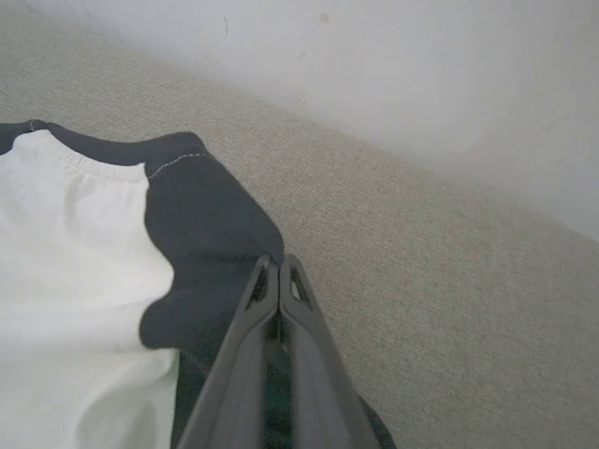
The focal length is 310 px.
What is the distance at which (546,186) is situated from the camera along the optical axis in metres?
0.388

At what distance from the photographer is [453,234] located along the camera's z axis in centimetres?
25.7

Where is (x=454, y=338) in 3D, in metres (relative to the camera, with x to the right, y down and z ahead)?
(0.100, 0.074, 0.205)

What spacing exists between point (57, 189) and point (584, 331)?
0.373 meters

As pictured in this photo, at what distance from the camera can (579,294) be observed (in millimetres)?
254

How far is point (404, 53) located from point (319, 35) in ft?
0.315

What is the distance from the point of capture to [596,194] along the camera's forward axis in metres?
0.370

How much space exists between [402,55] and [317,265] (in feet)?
0.859

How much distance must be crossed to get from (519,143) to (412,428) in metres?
0.336

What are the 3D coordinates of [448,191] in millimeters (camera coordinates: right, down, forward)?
(136, -31, 289)

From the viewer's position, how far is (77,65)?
0.919ft

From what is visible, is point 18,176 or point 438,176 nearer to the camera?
point 18,176

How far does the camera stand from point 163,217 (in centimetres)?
15.8

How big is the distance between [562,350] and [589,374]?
0.023 metres

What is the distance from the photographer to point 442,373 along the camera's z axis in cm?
19.0

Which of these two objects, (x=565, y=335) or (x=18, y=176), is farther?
(x=565, y=335)

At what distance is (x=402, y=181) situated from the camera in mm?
281

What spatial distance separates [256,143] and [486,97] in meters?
0.255

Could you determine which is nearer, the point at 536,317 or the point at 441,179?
the point at 536,317

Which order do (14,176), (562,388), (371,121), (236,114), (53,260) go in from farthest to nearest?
(371,121) > (236,114) > (562,388) > (14,176) > (53,260)

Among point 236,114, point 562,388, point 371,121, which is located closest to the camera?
point 562,388

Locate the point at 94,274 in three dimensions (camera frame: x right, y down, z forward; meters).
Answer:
(-0.102, 0.025, 0.146)

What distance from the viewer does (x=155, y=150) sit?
0.598ft
